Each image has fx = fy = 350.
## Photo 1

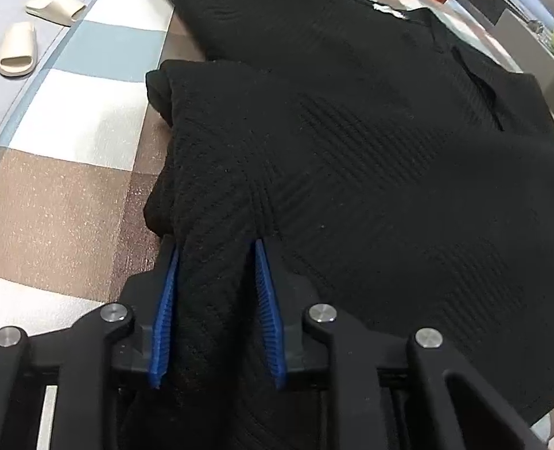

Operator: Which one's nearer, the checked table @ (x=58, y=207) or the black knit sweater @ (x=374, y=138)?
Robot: checked table
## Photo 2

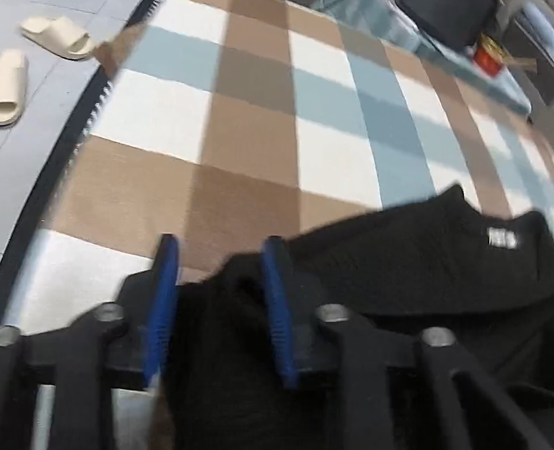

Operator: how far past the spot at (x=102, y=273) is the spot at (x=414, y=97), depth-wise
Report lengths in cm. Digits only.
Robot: 21.5
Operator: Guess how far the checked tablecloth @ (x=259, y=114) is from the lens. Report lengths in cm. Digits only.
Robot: 27.0
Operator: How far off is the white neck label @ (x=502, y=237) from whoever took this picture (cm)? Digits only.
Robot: 30.0
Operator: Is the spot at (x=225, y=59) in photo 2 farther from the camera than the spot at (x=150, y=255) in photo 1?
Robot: Yep
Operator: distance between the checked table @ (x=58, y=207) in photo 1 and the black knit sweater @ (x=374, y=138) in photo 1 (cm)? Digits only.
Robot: 15.6
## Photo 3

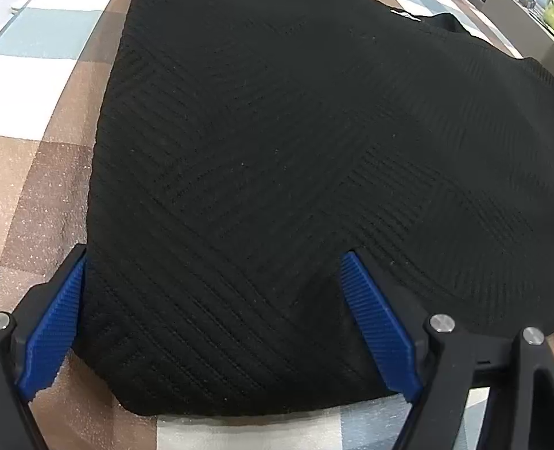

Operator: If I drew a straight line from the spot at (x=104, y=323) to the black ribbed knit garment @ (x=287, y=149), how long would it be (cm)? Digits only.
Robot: 11.2
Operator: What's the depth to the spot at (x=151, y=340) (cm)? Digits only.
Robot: 10.5
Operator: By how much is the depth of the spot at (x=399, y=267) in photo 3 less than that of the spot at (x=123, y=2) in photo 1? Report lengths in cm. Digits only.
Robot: 7.1
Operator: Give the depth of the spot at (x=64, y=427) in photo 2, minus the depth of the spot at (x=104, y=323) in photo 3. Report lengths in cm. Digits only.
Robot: -5.6
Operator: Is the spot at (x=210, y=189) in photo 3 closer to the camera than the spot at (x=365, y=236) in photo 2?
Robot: Yep
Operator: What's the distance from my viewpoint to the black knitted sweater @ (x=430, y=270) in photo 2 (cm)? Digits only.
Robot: 22.7
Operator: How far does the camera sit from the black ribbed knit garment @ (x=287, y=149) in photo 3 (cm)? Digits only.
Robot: 16.8
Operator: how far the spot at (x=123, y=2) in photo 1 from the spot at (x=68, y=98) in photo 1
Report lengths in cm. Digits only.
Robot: 13.1
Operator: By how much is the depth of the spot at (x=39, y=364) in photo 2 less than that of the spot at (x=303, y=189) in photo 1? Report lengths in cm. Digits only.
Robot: 8.7
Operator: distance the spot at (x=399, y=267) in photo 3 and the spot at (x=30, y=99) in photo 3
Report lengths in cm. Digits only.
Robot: 21.9
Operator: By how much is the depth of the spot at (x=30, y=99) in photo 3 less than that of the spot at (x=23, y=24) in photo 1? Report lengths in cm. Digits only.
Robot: 64.4
